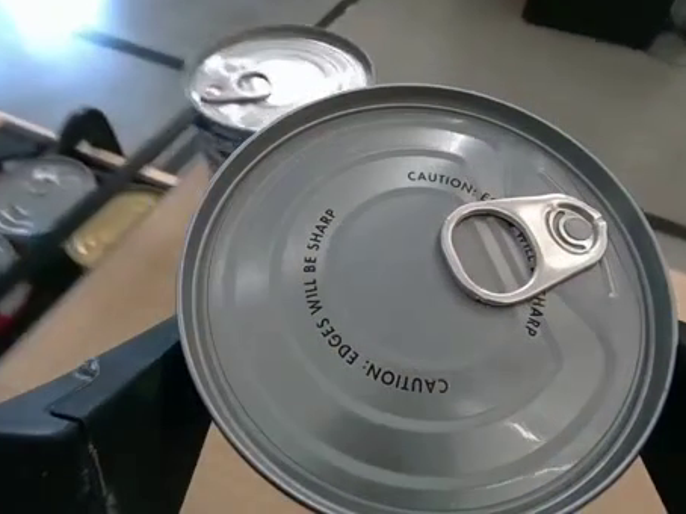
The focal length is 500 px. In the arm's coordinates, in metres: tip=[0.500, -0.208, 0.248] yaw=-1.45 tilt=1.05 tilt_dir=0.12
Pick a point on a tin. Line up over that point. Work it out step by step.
Tin: at (422, 297)
Going straight down, the gripper lands at: (423, 324)
Gap right in the image ≈ -0.002 m
Gap up in the image ≈ -0.009 m (measured in the arm's xy plane; from this camera angle, the point appears above the landing spot)
Image right, in the arm's axes = (cos(yaw), sin(yaw)) = (cos(-1.45), sin(-1.45)) = (0.121, -0.993)
Image up, in the arm's axes = (-sin(yaw), cos(yaw)) = (0.993, 0.121)
Move = gap right × image right + gap up × image up = -0.002 × (0.121, -0.993) + (-0.009) × (0.993, 0.121) = (-0.009, 0.001) m
New position = tip + move = (0.500, -0.208) + (-0.009, 0.001) = (0.491, -0.207) m
Length of the move = √((-0.009)² + 0.001²) = 0.009 m
Already lined up (within 0.02 m)? 0.009 < 0.02, so yes
